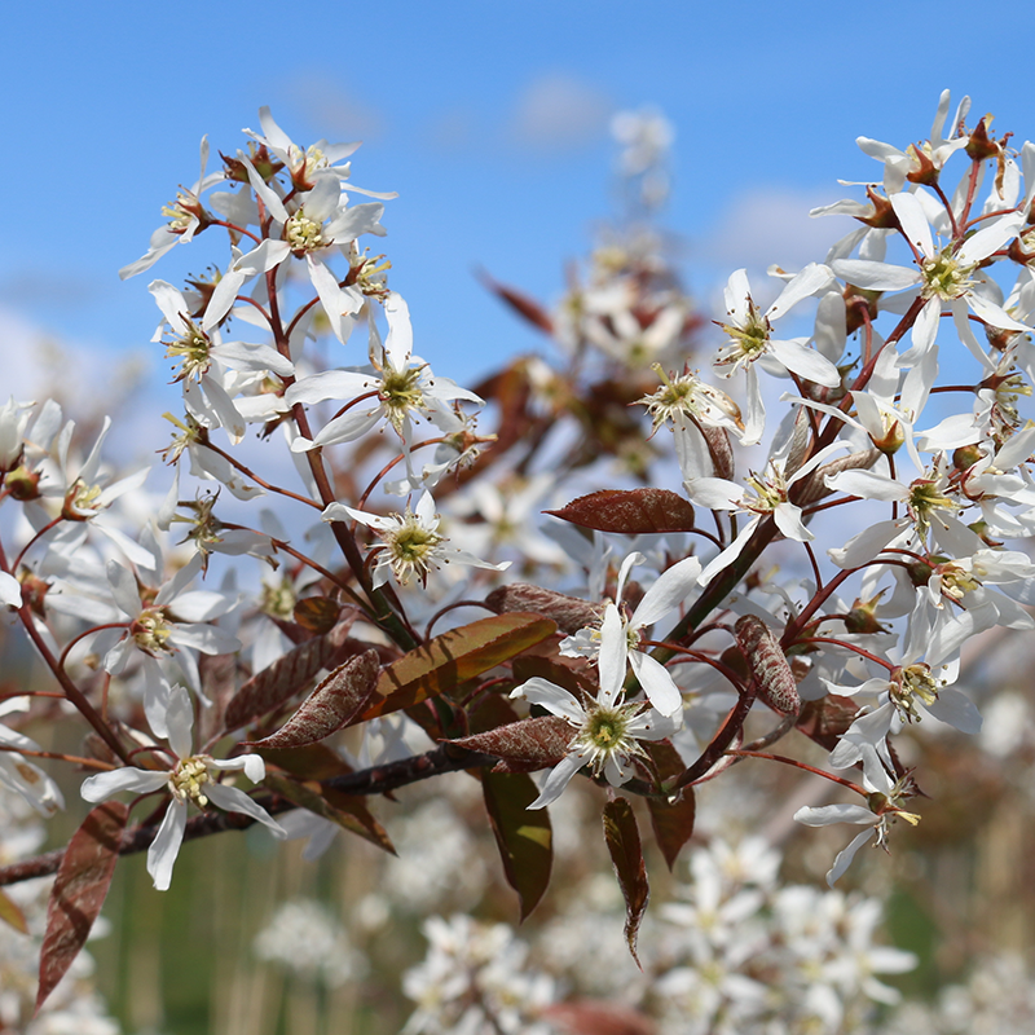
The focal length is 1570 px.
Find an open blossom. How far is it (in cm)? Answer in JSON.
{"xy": [184, 787], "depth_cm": 26.3}
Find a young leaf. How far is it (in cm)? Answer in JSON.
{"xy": [80, 892], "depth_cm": 26.8}
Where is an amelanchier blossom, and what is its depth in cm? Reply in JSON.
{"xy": [600, 718], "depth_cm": 24.3}
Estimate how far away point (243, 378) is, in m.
0.253
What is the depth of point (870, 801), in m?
0.254
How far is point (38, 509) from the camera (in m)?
0.296
